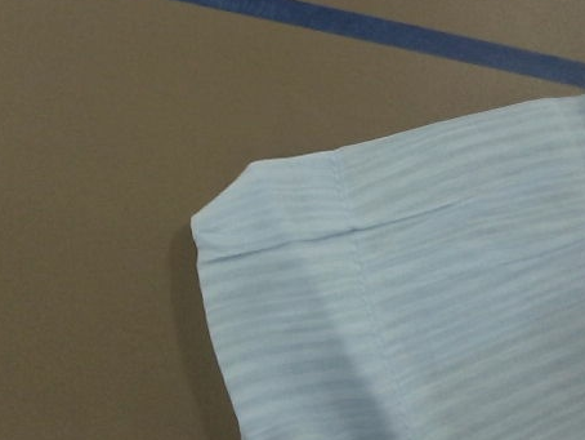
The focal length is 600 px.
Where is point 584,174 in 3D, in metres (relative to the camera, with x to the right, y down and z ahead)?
(0.094, -0.015, 0.198)

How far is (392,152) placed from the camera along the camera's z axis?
19.1cm

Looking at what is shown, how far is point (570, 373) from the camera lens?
0.595 ft

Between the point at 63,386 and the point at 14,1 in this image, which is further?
the point at 14,1

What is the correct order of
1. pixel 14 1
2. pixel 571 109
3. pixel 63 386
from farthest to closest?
pixel 571 109 → pixel 14 1 → pixel 63 386

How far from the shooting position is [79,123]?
17.8cm

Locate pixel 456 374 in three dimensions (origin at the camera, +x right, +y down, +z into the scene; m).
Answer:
(0.047, 0.044, 0.176)

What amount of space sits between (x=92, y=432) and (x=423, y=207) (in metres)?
0.12

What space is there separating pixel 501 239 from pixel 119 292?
116mm

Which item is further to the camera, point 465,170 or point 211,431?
point 465,170

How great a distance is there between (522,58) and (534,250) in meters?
0.07

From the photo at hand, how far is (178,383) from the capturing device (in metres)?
0.17

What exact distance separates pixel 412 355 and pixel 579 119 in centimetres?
9.9

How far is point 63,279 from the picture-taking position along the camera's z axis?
0.17 meters

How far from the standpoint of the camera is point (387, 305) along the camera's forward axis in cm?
17.8

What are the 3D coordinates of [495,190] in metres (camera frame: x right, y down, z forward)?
(0.064, -0.009, 0.193)

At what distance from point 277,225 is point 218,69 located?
0.180 feet

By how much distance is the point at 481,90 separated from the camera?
202 millimetres

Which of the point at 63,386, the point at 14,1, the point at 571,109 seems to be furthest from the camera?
the point at 571,109

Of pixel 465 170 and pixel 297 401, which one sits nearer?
pixel 297 401

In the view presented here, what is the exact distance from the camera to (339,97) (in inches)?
7.62

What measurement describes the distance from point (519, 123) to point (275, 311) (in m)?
0.10

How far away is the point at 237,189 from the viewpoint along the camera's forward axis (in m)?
0.18
